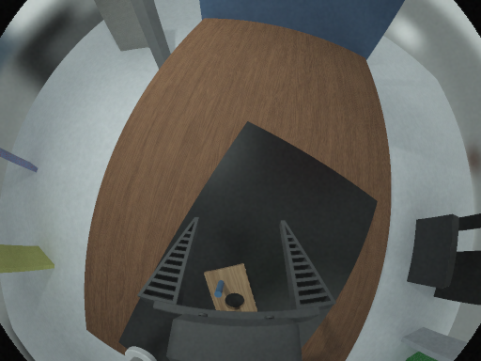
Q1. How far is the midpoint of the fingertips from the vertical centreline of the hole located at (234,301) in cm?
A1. 15.6

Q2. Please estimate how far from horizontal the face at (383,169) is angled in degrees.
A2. 0

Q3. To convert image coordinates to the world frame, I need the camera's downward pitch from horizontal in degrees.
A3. 76

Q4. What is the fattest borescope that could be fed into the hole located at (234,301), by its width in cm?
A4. 3.8

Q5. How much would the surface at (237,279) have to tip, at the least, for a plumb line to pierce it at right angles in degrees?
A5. 0

